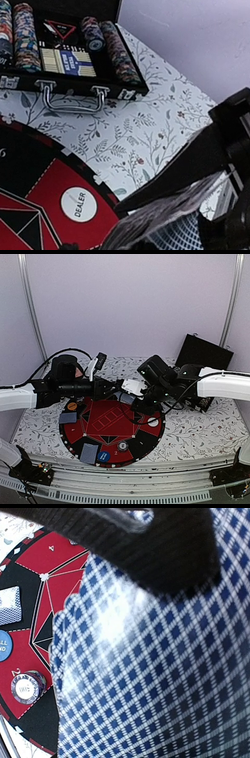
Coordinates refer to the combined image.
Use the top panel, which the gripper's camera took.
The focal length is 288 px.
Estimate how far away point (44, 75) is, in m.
0.423
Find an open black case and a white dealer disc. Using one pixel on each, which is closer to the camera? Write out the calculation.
Open black case: at (61, 36), depth ≈ 53.0 cm
White dealer disc: at (79, 204), depth ≈ 34.6 cm
Compare the depths: 34.6 < 53.0
Closer to the camera: white dealer disc
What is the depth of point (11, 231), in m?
0.288
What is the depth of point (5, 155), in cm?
34.8
